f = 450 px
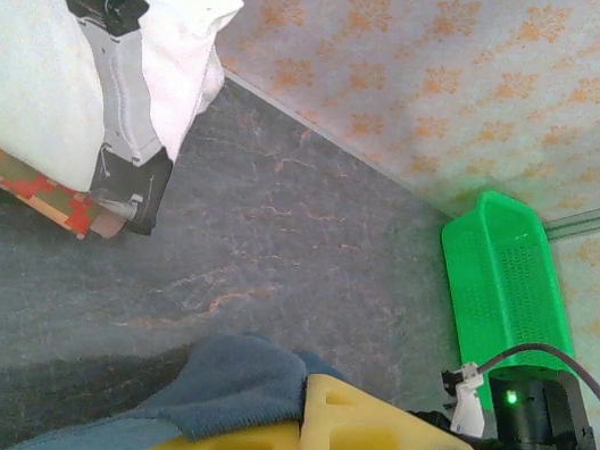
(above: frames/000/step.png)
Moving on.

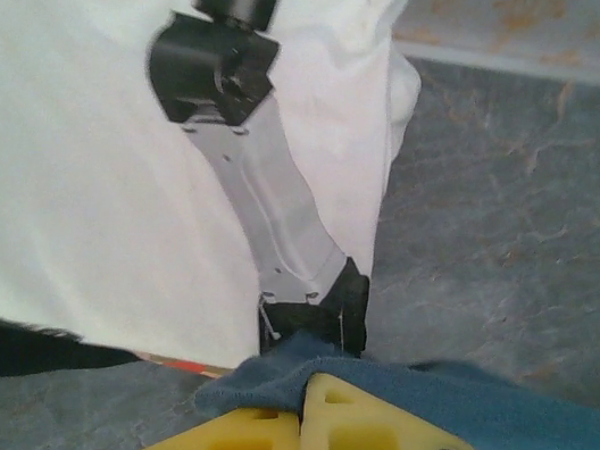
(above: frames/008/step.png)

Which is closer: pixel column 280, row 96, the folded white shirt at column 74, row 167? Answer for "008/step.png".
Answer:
the folded white shirt at column 74, row 167
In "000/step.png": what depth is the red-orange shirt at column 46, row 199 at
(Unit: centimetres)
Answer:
30.8 centimetres
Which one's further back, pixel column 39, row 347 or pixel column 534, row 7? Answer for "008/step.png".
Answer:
pixel column 534, row 7
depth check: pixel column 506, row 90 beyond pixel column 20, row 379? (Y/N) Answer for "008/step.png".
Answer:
Y
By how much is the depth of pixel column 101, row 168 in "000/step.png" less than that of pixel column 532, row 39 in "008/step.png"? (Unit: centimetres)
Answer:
8.4 centimetres
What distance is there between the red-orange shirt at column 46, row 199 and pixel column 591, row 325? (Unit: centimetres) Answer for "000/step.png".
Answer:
88.5 centimetres
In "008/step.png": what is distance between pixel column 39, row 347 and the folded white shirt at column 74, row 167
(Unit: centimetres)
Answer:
12.2 centimetres
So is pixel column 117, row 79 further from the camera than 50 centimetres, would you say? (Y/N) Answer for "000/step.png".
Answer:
N
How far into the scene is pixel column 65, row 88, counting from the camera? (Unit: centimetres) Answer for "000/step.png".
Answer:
28.6 centimetres
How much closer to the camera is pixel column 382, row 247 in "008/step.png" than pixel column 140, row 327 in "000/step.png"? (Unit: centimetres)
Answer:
6.0 centimetres
